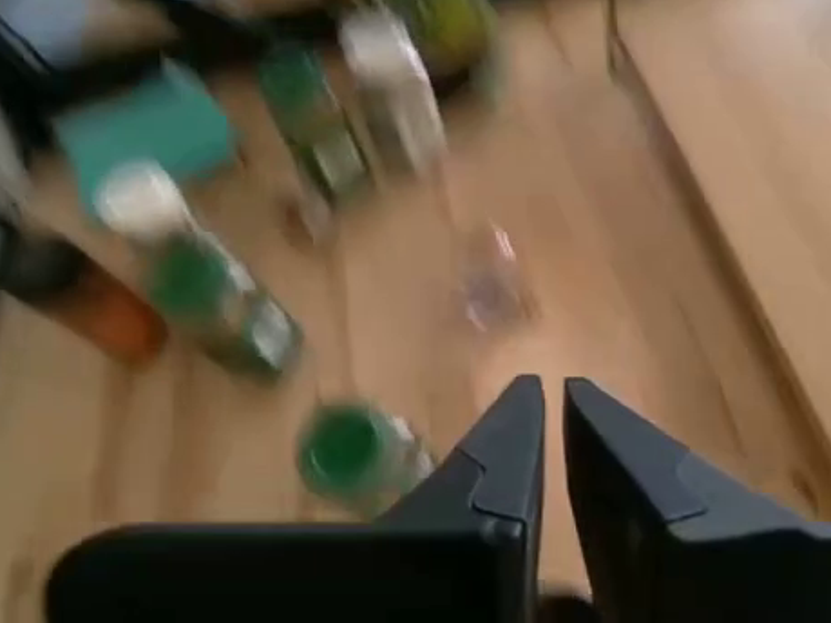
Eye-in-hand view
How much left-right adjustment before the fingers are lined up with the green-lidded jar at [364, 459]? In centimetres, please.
6.8 left

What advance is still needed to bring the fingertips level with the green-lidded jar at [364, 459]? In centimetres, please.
11.5

